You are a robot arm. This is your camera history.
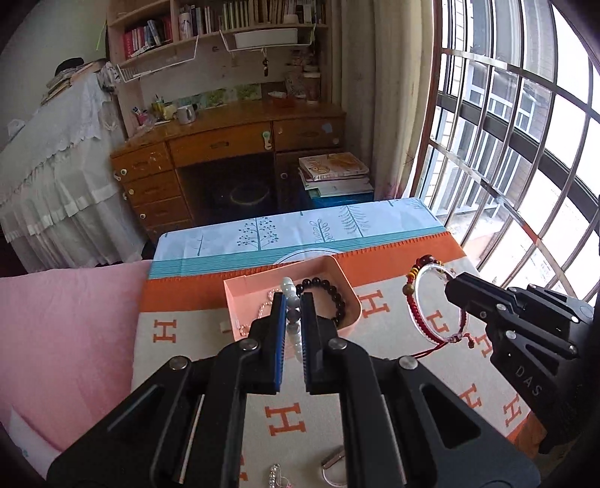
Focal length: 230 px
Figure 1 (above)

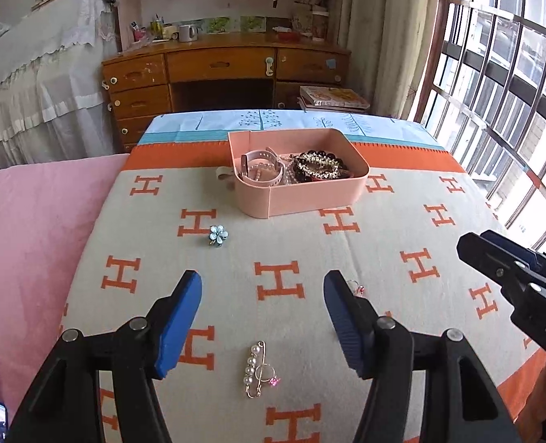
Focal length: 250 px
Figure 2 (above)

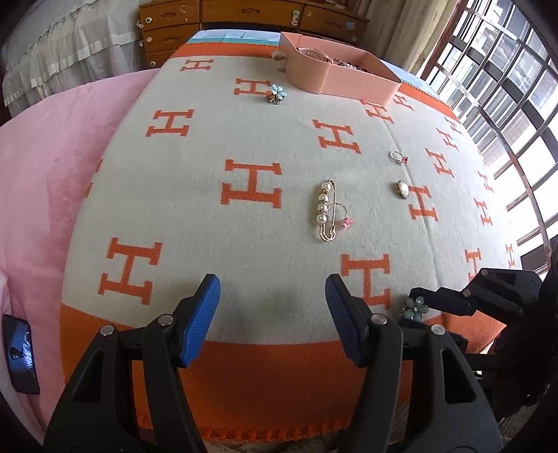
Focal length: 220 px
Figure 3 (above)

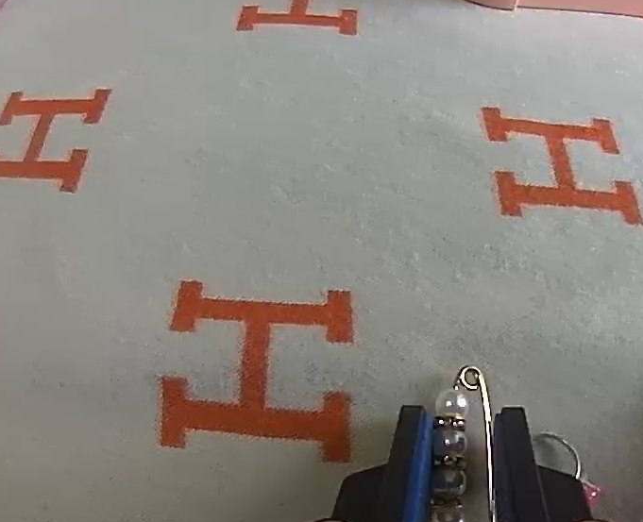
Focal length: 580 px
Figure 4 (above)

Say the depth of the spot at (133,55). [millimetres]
200 mm.
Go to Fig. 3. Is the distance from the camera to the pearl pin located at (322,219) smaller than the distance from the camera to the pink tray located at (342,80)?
Yep.
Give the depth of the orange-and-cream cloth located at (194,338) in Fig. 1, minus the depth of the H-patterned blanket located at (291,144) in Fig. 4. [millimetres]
140 mm.
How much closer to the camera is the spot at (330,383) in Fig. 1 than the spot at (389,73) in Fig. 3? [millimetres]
190 mm.
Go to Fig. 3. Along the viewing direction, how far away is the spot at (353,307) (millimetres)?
83 mm.
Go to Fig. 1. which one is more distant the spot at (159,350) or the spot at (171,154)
The spot at (171,154).
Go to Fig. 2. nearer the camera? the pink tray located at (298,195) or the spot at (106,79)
The pink tray located at (298,195).
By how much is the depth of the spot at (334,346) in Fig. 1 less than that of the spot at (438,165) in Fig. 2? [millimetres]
333 mm.
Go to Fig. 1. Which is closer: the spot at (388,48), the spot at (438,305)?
The spot at (438,305).
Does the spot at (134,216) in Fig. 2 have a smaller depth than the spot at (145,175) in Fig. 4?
Nope.
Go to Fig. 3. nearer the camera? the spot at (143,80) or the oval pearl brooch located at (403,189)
The oval pearl brooch located at (403,189).
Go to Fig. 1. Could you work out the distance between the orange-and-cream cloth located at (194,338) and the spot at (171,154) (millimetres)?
929 mm.
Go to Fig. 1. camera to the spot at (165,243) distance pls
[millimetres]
470 mm.
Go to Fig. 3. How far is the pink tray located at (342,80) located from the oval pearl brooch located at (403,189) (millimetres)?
161 mm.
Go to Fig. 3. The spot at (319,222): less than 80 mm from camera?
Nope.
